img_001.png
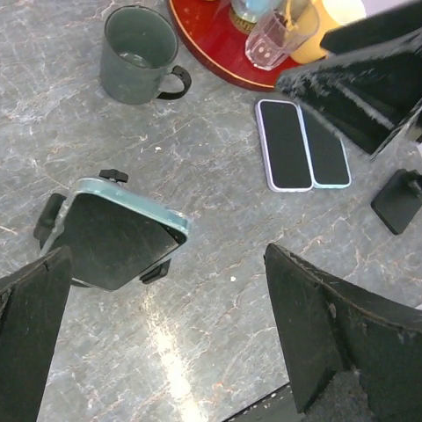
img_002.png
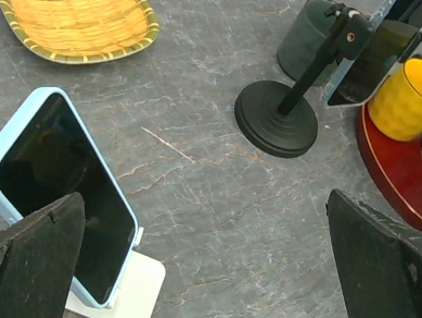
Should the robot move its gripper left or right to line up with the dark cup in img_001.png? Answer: Left.
